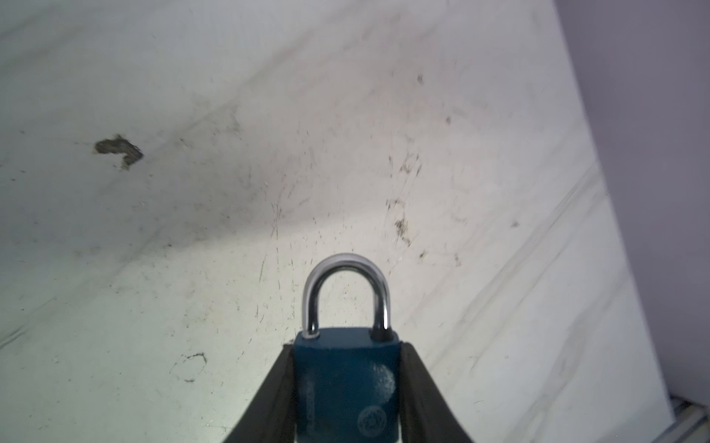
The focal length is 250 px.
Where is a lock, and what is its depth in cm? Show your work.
Location: (346, 360)
Edge pixels: (293, 348), (399, 348)
Apparent size = 399 - 293 = 106 px
True size ≈ 3.6 cm
Distance = focal length * true size / apparent size = 250 * 3.6 / 106 = 8.5 cm
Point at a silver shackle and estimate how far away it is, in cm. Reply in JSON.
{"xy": [316, 279], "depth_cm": 9.4}
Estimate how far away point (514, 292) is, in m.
0.29
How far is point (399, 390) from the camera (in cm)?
8.2
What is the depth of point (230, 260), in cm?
21.1
